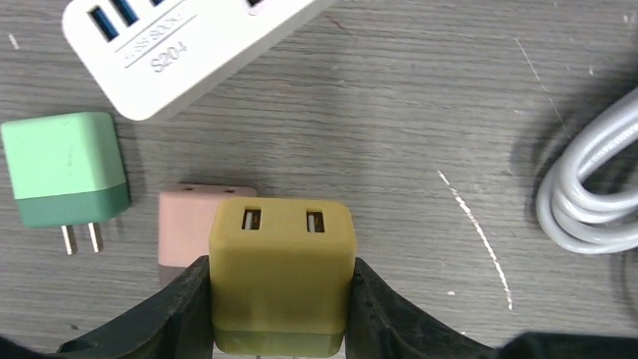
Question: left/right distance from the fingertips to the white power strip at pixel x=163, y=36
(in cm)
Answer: Left: 4.1 cm.

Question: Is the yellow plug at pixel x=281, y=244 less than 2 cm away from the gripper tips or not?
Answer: No.

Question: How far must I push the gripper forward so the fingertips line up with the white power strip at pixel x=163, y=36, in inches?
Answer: 2.6 in.

